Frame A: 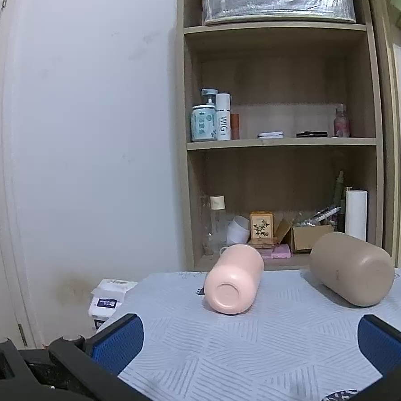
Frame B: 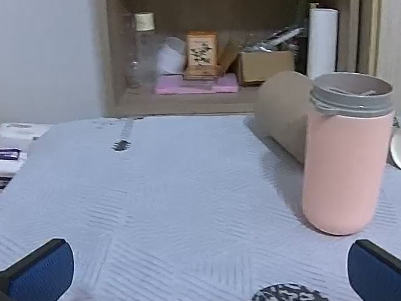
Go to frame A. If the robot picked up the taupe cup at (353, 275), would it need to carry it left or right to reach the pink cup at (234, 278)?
left
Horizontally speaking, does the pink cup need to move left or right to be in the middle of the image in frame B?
left
